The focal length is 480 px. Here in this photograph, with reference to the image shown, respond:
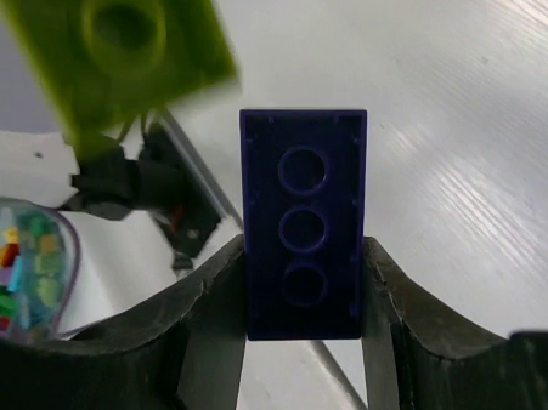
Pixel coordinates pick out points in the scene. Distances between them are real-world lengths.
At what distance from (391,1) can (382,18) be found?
1.6 centimetres

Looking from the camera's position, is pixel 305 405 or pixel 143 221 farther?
pixel 143 221

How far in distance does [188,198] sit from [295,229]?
1.600ft

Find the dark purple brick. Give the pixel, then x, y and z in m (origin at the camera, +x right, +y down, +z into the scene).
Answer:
(303,226), at (0.008, 0.006, 0.126)

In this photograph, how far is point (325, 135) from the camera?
0.394ft

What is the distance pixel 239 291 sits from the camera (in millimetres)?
124

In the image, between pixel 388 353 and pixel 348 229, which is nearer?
pixel 388 353

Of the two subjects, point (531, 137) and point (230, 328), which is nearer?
point (230, 328)

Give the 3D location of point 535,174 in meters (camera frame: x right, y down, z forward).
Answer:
(0.177, -0.021, 0.305)

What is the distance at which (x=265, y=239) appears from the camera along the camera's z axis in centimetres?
12.7

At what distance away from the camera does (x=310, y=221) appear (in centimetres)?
12.6

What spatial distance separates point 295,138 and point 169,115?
566 millimetres

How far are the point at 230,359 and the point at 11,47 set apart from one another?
73.9 centimetres

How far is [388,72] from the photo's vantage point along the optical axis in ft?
1.299

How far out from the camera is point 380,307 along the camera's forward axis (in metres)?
0.089

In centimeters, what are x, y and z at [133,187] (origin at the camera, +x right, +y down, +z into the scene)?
(-16.0, -2.1, 56.3)

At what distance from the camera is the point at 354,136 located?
120mm

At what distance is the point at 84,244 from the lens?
86.1cm
